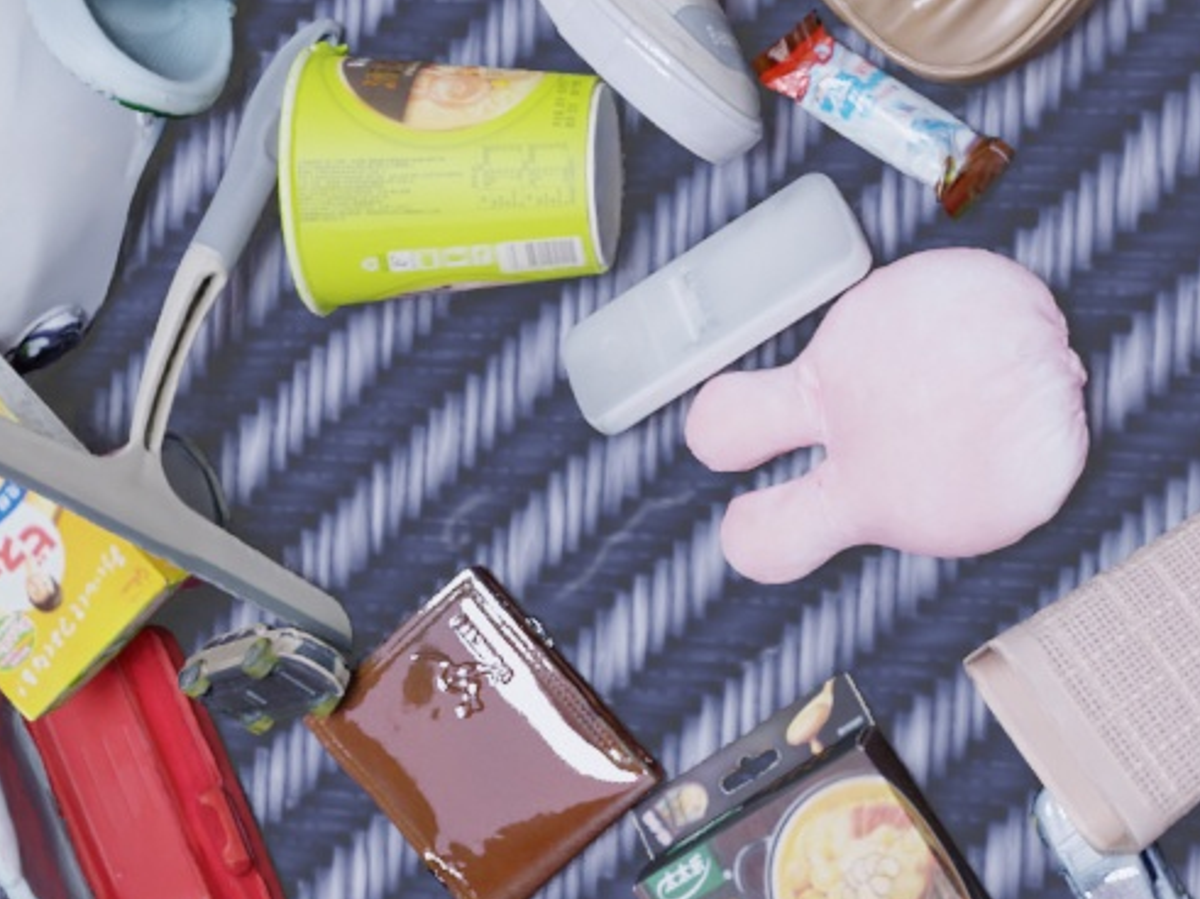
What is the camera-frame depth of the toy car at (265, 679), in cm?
94.0
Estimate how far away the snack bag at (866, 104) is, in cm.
90.1
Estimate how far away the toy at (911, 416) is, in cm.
88.7
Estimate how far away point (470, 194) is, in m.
0.859
